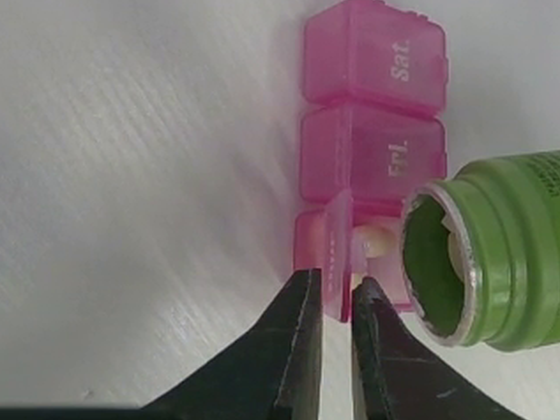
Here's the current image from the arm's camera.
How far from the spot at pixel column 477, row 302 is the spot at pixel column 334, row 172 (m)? 0.051 meters
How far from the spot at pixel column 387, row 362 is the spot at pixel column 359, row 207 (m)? 0.088 meters
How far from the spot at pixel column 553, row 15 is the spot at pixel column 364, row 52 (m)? 0.125 meters
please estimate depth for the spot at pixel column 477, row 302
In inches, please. 5.9 inches
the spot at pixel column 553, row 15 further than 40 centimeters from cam no
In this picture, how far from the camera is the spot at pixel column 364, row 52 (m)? 0.182 meters
